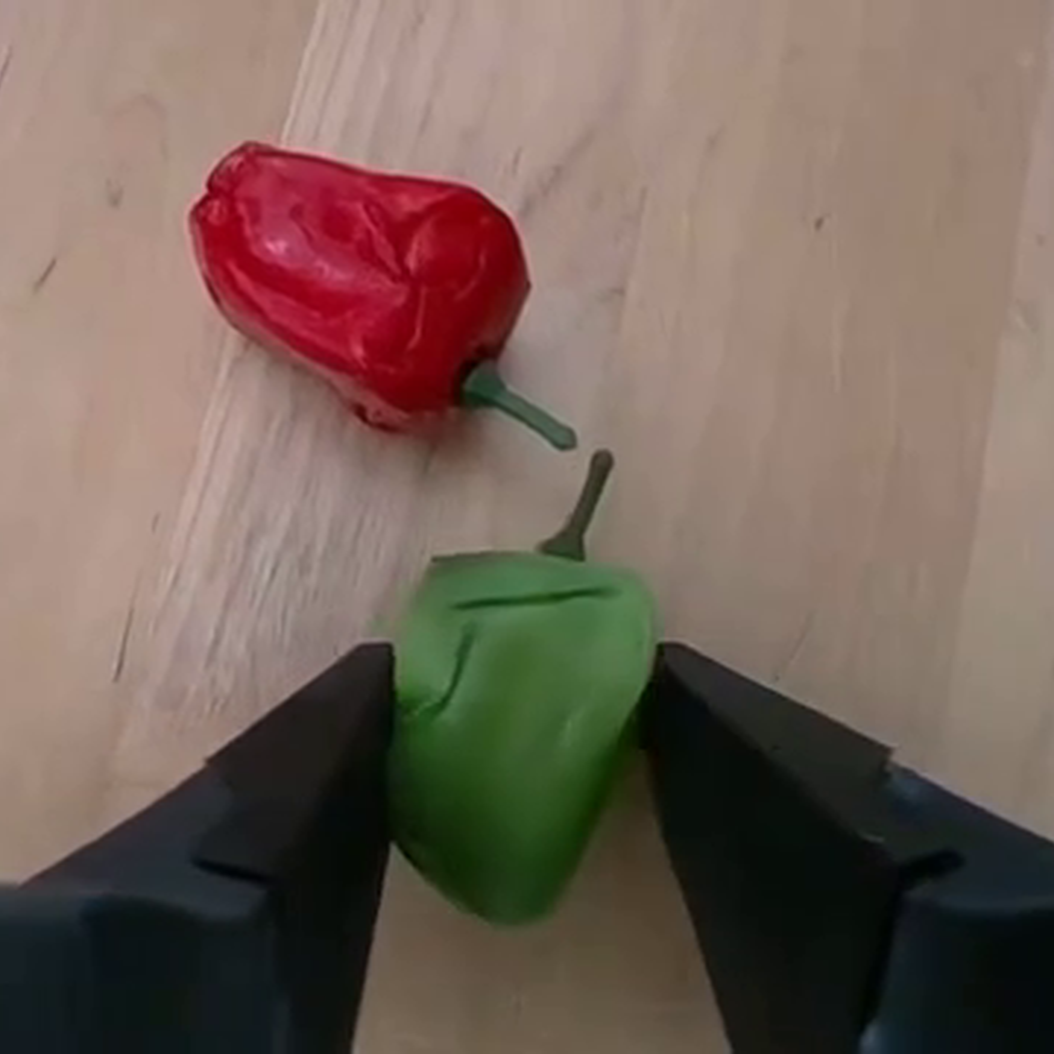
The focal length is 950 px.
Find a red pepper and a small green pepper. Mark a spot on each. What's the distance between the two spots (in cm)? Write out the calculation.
Red pepper: pixel (367, 279), depth ≈ 9.0 cm
Small green pepper: pixel (513, 730), depth ≈ 9.0 cm
Offset across the image ≈ 4.5 cm
Depth offset = 9.0 − 9.0 = 0.0 cm
Distance = √(offset across the image² + depth offset²) = √(4.5² + 0.0²) = 4.5 cm
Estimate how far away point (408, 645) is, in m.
0.093
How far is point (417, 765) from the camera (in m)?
0.089
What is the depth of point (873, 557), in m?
0.112
